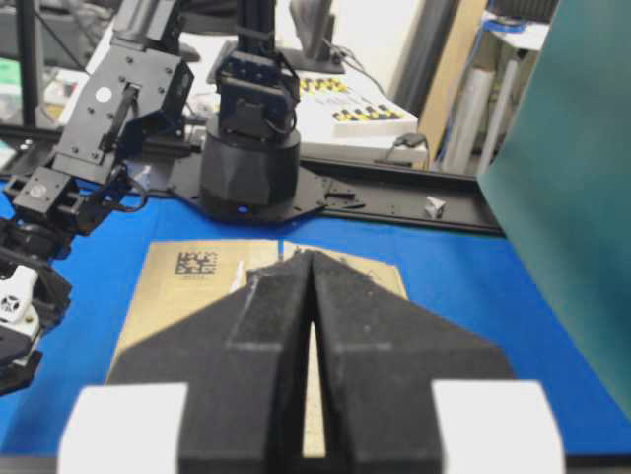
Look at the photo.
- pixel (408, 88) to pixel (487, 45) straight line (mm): 364
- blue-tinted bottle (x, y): no blue-tinted bottle in view
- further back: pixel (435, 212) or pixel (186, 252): pixel (435, 212)
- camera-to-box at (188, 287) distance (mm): 460
